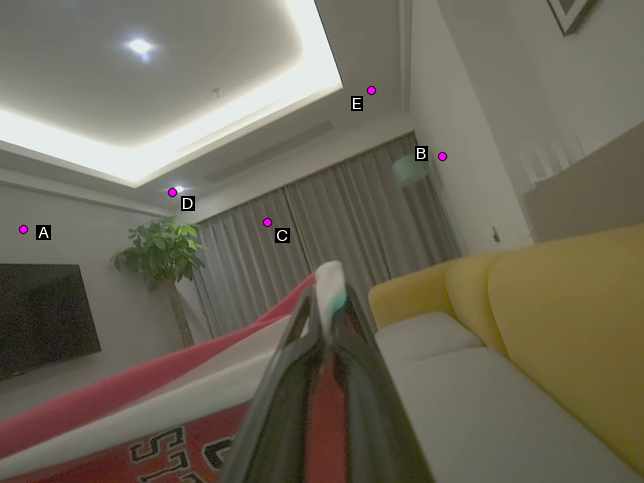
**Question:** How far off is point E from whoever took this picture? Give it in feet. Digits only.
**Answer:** 10.4

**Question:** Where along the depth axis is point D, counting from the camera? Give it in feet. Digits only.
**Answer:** 12.4

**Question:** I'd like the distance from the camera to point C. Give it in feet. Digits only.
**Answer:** 12.8

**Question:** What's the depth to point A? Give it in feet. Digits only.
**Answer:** 7.6

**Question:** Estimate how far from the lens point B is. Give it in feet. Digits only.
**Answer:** 8.9

